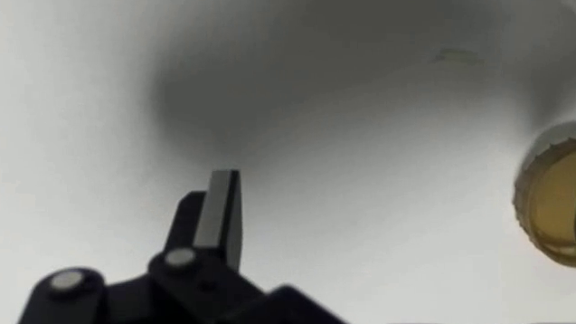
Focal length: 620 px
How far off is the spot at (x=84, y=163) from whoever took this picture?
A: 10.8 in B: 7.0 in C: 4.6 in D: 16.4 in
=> B
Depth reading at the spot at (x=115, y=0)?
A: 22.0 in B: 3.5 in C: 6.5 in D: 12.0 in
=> C
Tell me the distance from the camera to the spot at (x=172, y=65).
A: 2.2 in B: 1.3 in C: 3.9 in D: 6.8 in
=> D
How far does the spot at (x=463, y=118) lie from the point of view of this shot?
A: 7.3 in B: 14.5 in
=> A
